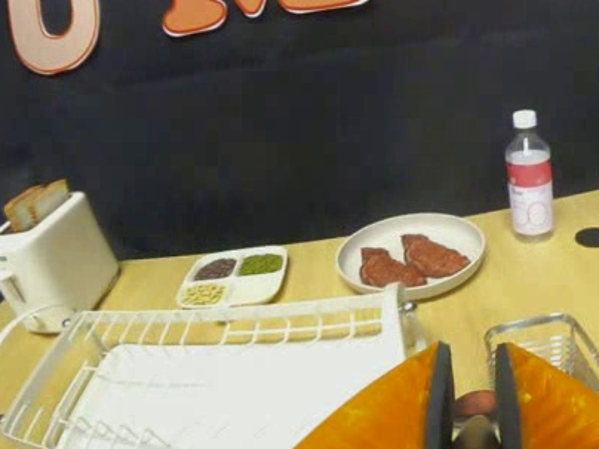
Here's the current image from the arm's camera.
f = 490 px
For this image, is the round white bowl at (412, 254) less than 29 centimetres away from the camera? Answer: No
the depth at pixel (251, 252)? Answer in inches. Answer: Around 29.2 inches
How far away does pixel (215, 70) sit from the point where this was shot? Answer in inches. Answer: Around 29.1 inches
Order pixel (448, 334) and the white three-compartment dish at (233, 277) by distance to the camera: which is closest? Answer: Pixel (448, 334)
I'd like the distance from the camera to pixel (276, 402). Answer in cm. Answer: Around 43.5 centimetres
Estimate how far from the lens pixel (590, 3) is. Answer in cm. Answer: Around 56.8 centimetres
